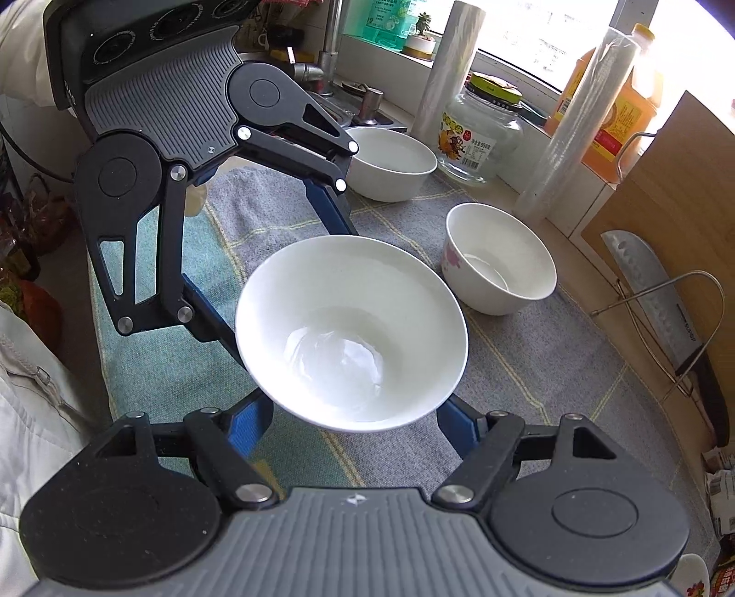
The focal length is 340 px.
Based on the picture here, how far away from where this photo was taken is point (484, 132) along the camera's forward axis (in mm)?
365

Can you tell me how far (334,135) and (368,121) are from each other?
386mm

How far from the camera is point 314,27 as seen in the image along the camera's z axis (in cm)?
63.5

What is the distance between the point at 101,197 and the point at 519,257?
12.82 inches

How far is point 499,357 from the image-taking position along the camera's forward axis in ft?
0.872

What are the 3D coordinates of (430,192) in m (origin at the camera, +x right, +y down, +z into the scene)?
(0.092, -0.149, 0.391)

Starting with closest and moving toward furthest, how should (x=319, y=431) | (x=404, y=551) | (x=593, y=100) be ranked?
(x=404, y=551), (x=319, y=431), (x=593, y=100)

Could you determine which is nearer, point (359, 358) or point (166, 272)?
point (166, 272)

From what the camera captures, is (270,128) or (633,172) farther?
(633,172)

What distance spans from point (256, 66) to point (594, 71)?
36.3 centimetres

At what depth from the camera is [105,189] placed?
0.346ft

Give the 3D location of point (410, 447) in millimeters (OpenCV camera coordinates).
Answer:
(36, 86, 207)

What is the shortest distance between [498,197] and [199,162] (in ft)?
1.384

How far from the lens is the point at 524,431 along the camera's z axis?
0.088 metres

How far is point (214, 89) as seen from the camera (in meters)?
0.127

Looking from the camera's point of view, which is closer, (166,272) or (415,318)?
(166,272)

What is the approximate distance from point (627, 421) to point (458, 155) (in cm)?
38.2

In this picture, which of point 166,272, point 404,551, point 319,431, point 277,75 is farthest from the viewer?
point 319,431

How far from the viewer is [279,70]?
14.8cm

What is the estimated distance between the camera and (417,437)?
21.2 cm

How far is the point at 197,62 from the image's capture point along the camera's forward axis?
11.8 centimetres

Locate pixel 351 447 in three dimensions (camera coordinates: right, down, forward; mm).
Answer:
(-2, 83, 201)

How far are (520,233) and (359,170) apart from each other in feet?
0.553
